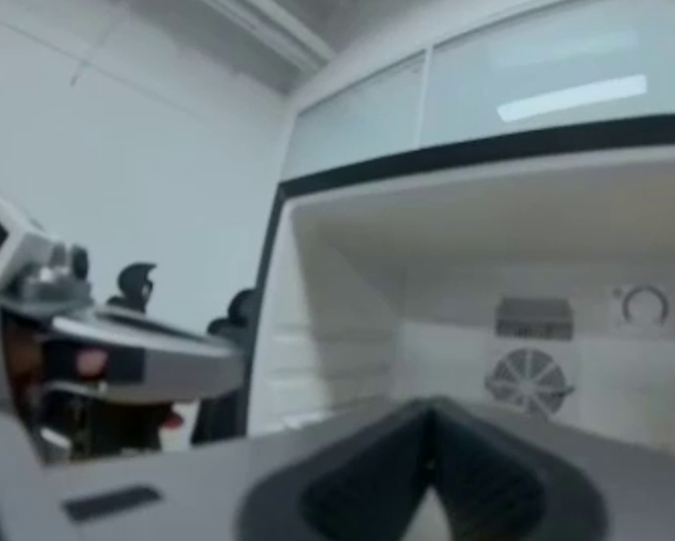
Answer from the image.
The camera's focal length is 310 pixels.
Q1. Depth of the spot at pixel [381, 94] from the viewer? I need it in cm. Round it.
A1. 138 centimetres

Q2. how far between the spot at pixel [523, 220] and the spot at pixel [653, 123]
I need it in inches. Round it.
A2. 5 inches

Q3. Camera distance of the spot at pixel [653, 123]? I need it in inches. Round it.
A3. 4 inches

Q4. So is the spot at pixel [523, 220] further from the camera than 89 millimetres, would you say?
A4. yes

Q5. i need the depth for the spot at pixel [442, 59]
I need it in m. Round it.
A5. 1.12 metres

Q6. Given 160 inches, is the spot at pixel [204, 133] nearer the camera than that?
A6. yes

